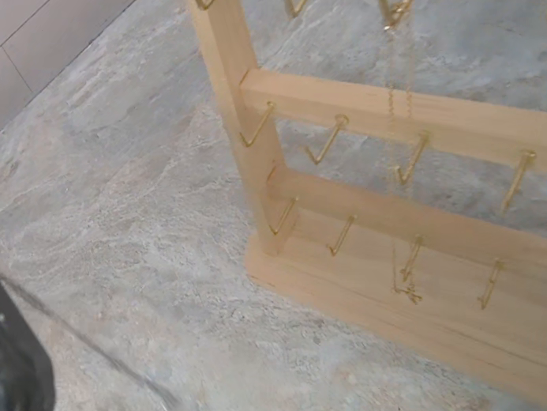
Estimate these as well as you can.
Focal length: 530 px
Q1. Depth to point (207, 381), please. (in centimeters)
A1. 43.3

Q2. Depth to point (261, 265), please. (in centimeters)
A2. 46.9

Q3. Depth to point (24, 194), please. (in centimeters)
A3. 57.3

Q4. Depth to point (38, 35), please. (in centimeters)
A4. 70.7

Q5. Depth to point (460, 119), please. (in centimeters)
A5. 29.2

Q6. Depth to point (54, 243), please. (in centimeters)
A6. 52.9

